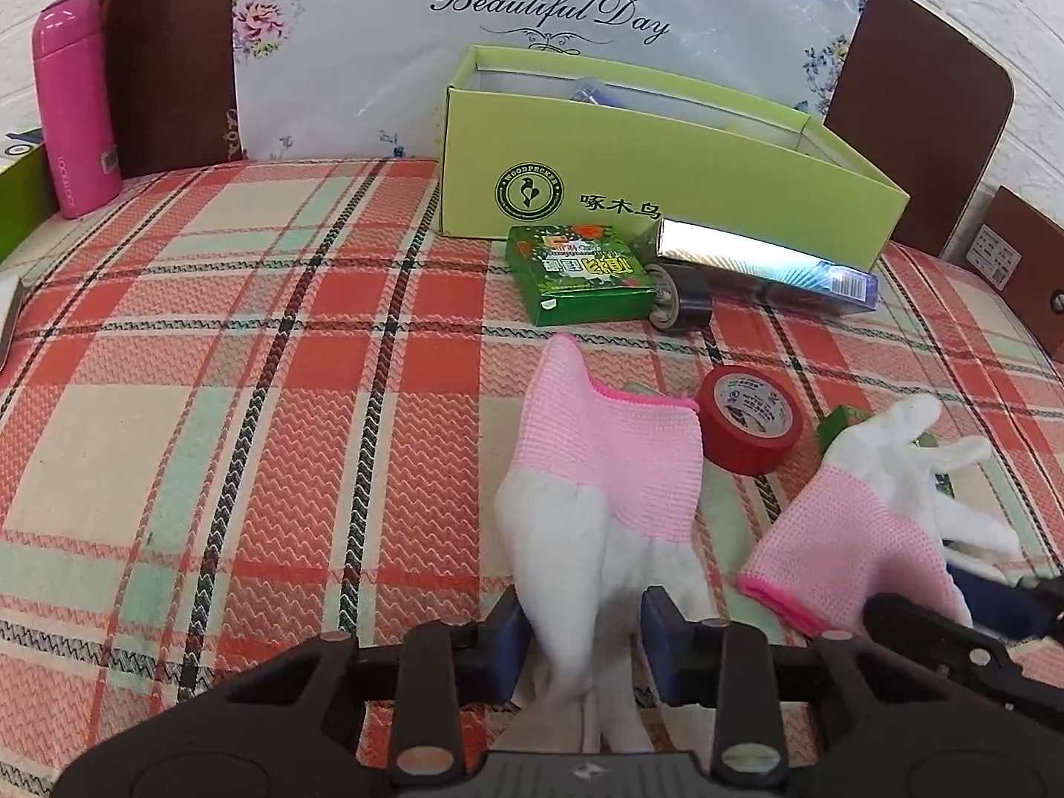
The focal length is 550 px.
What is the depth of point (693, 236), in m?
0.26
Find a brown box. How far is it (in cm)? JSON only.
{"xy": [1041, 289], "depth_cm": 39.7}
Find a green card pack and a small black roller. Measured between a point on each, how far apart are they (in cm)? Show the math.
Green card pack: at (575, 276), depth ≈ 24.7 cm
Small black roller: at (682, 289), depth ≈ 24.6 cm
Offset across the image ≈ 5.0 cm
Depth offset = 24.7 − 24.6 = 0.1 cm
Straight-line distance = √(offset across the image² + depth offset²) = √(5.0² + 0.1²) = 5.0 cm
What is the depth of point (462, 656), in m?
0.09
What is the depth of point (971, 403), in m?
0.31
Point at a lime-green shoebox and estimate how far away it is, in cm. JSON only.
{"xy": [699, 152], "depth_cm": 25.1}
